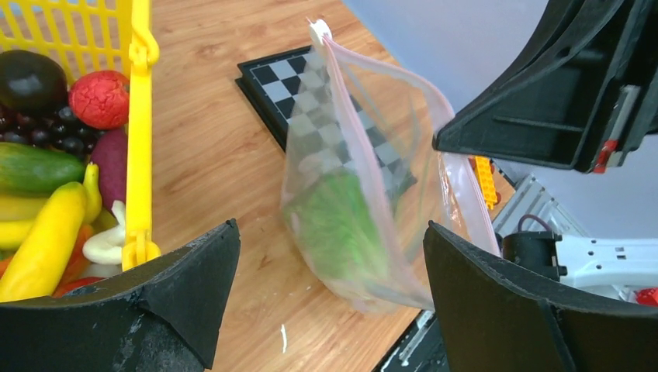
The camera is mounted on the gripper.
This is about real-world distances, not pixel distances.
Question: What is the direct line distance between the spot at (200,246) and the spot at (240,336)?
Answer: Approximately 0.347 metres.

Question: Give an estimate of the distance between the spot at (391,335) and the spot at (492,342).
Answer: Approximately 0.426 metres.

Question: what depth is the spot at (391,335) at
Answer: Approximately 0.475 metres.

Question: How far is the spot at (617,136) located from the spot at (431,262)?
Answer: Approximately 0.139 metres.

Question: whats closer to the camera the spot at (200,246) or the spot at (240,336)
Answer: The spot at (200,246).

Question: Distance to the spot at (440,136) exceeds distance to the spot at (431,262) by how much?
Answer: Approximately 0.062 metres.

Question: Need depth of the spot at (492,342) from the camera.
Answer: Approximately 0.086 metres.

